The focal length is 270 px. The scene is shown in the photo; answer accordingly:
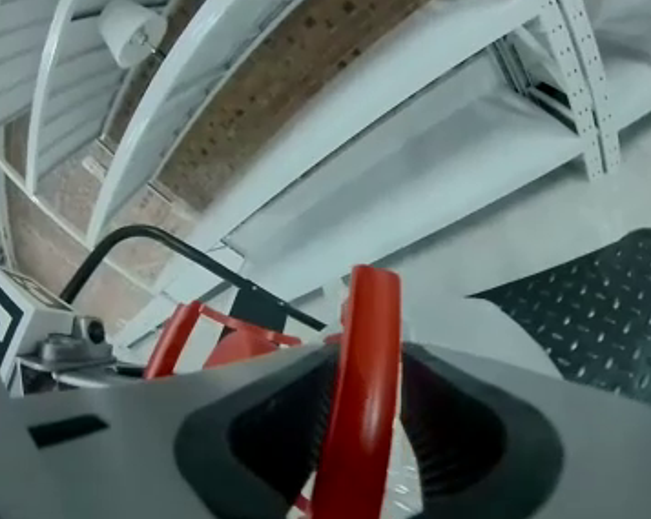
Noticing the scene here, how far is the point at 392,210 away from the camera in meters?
1.032

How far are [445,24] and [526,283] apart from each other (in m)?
0.694

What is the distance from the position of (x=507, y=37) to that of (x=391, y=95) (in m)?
0.808

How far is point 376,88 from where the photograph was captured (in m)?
0.607

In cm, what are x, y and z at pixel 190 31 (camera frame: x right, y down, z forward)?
(-33.9, -51.3, 48.9)

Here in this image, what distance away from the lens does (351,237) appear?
45.22 inches

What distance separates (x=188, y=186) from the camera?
1737 millimetres

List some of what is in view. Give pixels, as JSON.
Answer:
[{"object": "red bar", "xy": [365, 408]}]

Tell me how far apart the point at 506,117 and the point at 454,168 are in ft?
0.974

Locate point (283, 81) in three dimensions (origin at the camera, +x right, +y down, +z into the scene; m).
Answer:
(-0.226, -0.847, 1.152)

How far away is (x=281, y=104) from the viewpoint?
1.244 metres

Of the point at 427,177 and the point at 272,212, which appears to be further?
the point at 272,212

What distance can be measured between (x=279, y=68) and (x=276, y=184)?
0.731 m

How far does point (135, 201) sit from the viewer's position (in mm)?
1912

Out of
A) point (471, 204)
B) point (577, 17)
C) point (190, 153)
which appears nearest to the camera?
point (577, 17)

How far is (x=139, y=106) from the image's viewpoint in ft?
2.133

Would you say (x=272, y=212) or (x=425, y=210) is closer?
(x=425, y=210)

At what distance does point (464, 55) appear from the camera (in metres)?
0.455
